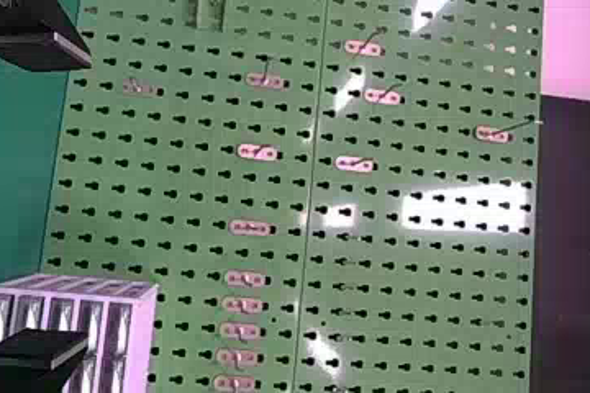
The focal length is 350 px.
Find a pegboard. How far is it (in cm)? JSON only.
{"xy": [389, 257], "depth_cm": 71.9}
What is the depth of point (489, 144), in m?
0.754
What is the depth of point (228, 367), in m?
0.676
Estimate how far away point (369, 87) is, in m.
0.742
